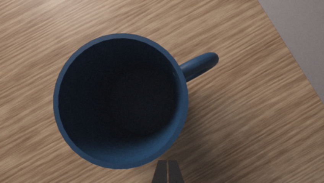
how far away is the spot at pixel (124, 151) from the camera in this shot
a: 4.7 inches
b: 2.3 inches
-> a
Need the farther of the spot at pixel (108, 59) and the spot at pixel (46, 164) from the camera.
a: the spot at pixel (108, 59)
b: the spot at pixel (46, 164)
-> b
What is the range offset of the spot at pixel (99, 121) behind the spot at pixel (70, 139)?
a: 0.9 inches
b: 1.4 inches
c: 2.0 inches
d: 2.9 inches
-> c
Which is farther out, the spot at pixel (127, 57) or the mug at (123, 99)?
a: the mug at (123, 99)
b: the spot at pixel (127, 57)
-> a
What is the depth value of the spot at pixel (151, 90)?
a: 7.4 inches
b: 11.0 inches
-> a
